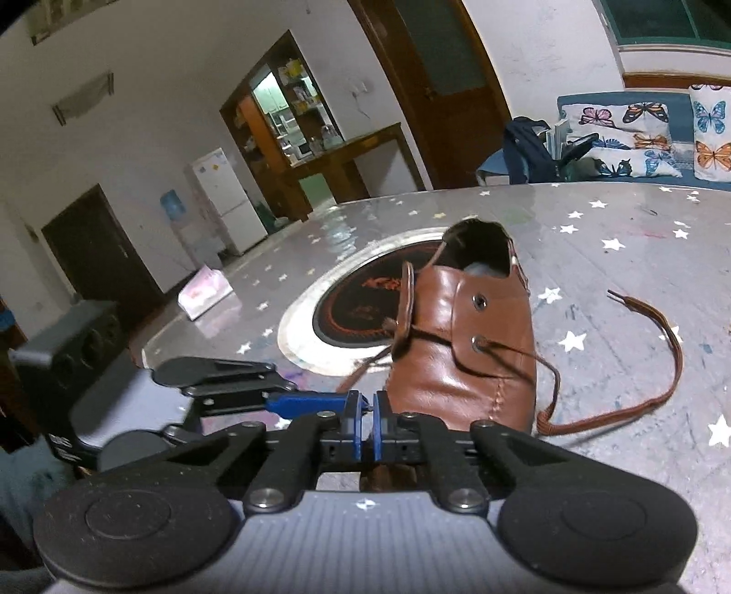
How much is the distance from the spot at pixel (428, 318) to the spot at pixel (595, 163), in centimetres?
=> Approx. 157.4 centimetres.
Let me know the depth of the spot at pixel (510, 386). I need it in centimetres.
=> Approx. 19.1 centimetres.
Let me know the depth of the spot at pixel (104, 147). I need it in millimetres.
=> Approx. 3179 millimetres.
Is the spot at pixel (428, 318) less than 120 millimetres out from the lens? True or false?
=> False.
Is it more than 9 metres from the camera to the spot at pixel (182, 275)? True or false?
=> False.
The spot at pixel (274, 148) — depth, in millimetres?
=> Approx. 4170 millimetres.
